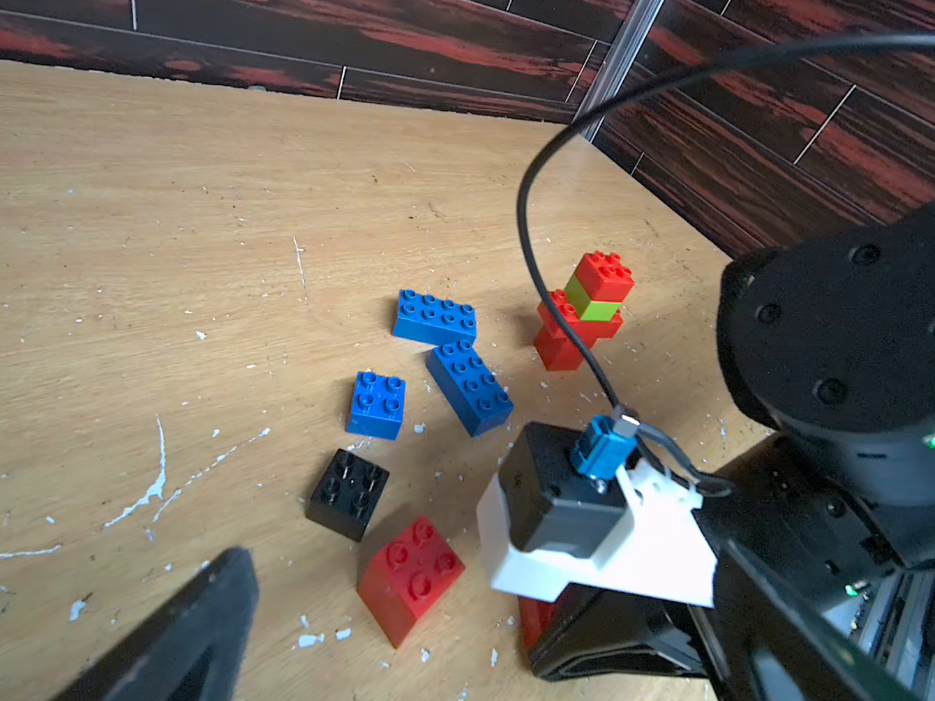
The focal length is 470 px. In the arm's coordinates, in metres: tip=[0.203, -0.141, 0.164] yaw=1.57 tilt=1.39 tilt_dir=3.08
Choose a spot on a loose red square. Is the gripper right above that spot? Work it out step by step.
Loose red square: pixel (412, 578)
Going straight down, the gripper lands: below the picture
Error right in the picture ≈ 0.017 m
Error up in the picture ≈ 0.048 m
Picture right, in the arm's axes = (cos(yaw), sin(yaw)) = (cos(1.57), sin(1.57)) = (0.001, 1.000)
Picture up, in the arm's axes = (-sin(yaw), cos(yaw)) = (-1.000, 0.001)
Move = error right × picture right + error up × picture up = 0.017 × (0.001, 1.000) + 0.048 × (-1.000, 0.001) = (-0.048, 0.017) m
New position = tip + move = (0.203, -0.141) + (-0.048, 0.017) = (0.155, -0.124) m
Length of the move = √((-0.048)² + 0.017²) = 0.051 m
Lined up (within 0.02 m)? 0.051 ≥ 0.02, so no
